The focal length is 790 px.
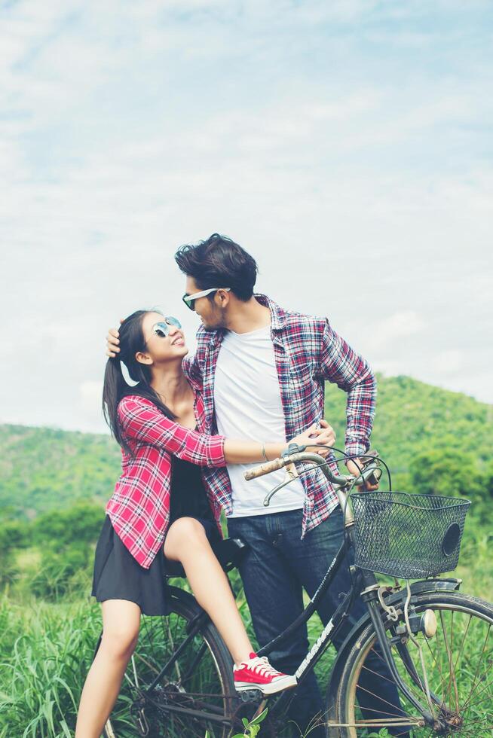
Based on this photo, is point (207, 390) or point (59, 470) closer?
point (207, 390)

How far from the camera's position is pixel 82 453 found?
1919 cm

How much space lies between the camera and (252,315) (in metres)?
3.26

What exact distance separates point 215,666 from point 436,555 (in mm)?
1423

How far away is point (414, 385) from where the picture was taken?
17.3 metres

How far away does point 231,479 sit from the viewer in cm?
323

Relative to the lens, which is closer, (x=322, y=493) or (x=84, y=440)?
(x=322, y=493)

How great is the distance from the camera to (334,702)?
289cm

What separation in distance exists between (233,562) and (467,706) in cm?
105

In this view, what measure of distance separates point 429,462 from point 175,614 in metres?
7.60

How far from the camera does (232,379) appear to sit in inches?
127

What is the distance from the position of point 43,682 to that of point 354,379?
6.79ft

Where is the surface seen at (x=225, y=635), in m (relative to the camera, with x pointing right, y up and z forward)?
(-0.08, -1.03, 3.04)

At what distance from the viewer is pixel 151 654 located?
3828 mm

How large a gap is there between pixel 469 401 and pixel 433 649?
45.9ft

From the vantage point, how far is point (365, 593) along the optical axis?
2732 mm

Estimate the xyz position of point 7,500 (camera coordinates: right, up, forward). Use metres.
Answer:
(-5.16, -2.83, 17.00)

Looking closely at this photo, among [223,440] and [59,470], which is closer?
[223,440]

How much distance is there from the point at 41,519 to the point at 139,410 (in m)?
8.53

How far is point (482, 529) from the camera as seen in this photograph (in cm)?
974

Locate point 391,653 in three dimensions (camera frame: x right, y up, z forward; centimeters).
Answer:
(49, -96, 267)
